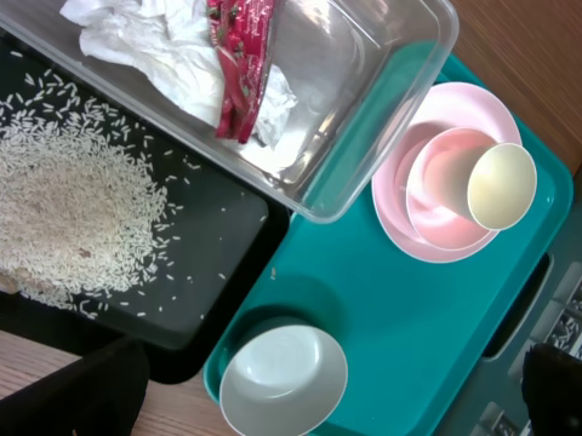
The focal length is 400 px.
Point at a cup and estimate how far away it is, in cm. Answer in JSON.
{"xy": [283, 385], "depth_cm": 40.6}
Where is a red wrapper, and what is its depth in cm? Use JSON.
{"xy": [240, 17], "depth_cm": 28.1}
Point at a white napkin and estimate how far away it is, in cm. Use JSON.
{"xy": [146, 35], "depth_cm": 27.6}
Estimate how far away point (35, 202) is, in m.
0.302
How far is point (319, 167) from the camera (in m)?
0.367
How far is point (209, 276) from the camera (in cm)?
36.3
